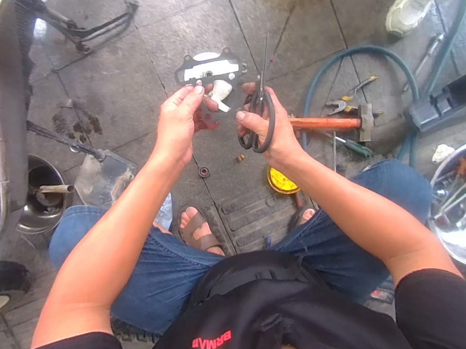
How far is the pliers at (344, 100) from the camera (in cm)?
73.3
